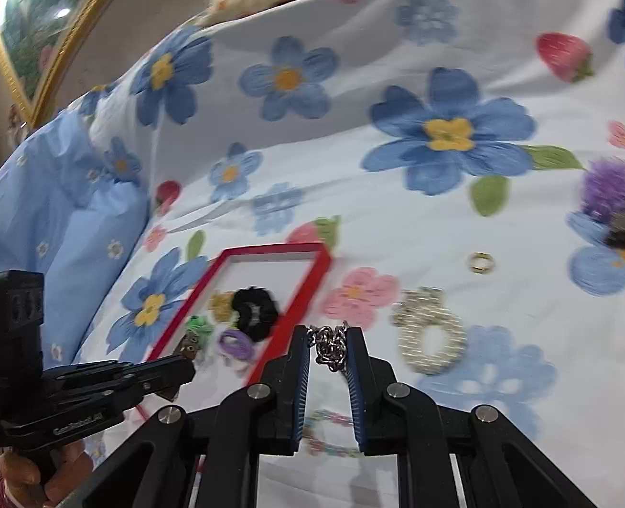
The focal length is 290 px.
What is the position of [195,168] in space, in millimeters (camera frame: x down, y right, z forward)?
(-203, -280, 644)

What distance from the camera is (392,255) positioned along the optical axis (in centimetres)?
31.3

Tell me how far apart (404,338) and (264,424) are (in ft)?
0.640

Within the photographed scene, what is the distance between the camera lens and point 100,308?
588 millimetres

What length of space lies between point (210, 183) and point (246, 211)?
6.23 inches

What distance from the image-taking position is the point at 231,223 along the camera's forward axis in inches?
21.63

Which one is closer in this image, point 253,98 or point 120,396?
point 120,396

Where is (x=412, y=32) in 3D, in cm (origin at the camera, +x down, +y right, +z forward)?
(-37.7, 16.3, 37.2)

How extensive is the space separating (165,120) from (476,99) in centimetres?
63.5

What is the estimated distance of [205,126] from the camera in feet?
1.833

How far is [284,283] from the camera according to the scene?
379 mm

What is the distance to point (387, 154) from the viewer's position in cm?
43.8

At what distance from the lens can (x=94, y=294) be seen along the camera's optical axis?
58.9cm

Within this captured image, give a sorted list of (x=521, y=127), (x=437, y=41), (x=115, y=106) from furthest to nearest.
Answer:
(x=115, y=106)
(x=437, y=41)
(x=521, y=127)

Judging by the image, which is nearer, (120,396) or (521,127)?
(120,396)

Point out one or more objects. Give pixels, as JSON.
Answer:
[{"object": "silver chain", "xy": [331, 349]}]

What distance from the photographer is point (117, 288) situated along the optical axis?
60.5 centimetres

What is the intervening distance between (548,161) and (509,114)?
11.8 cm
